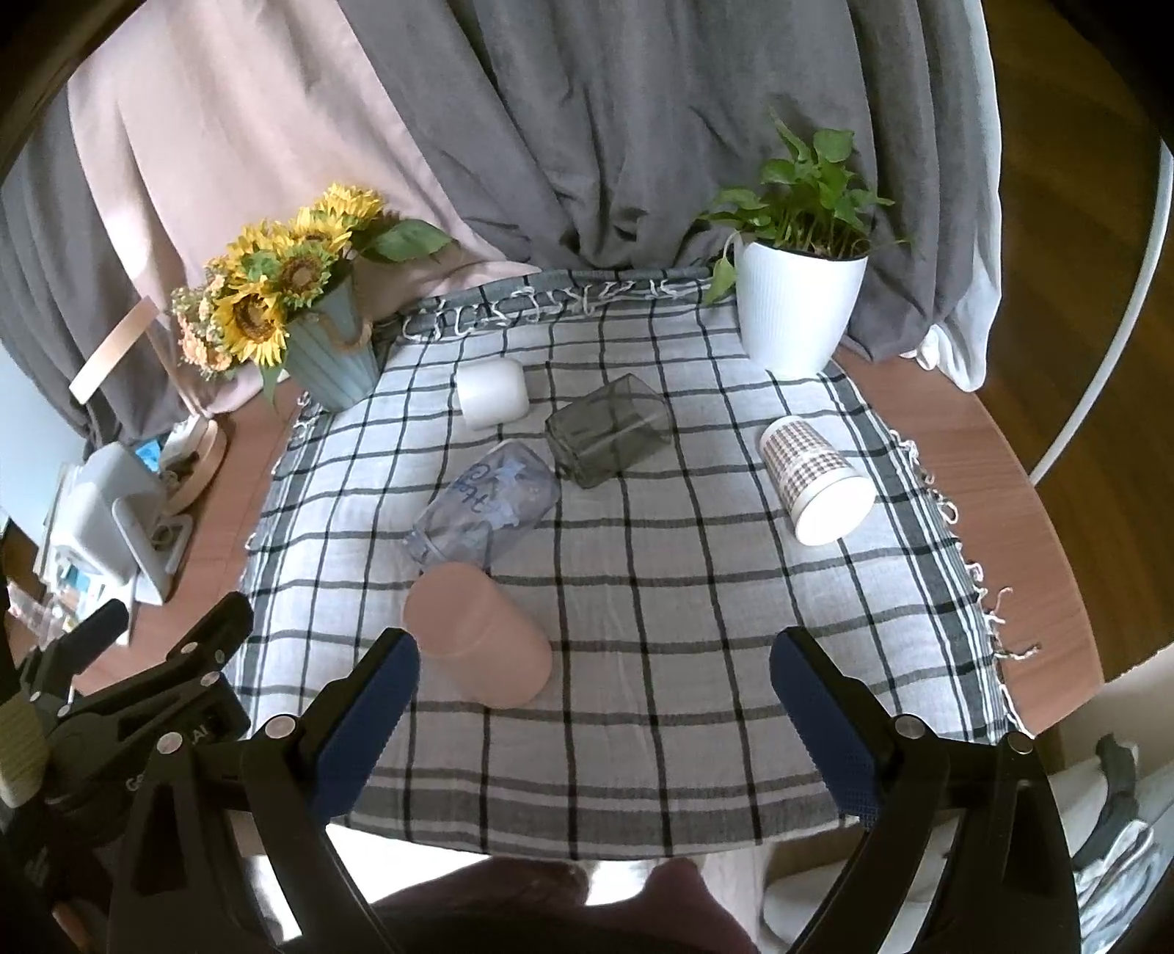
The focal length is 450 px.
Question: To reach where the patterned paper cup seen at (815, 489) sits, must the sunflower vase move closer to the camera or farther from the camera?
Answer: Closer.

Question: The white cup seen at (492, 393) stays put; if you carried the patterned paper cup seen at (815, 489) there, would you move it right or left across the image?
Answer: Left.

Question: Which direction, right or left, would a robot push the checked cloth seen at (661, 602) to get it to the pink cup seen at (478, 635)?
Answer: Left.

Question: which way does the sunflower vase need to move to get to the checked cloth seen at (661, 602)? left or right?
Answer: Right.

